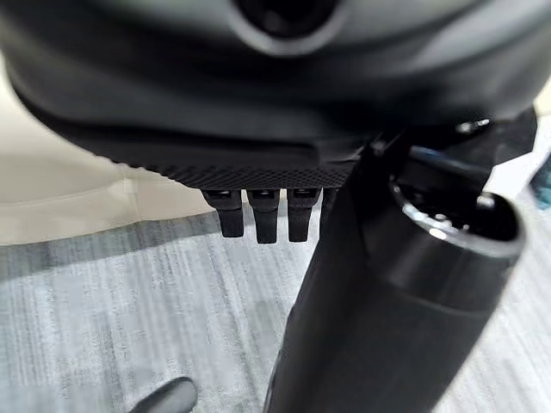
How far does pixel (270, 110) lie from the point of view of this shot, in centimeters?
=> 5.7cm
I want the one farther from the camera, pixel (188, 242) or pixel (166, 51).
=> Pixel (188, 242)
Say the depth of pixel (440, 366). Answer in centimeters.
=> 6.5cm
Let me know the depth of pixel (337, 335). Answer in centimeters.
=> 6.9cm
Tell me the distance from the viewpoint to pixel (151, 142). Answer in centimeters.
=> 6.4cm
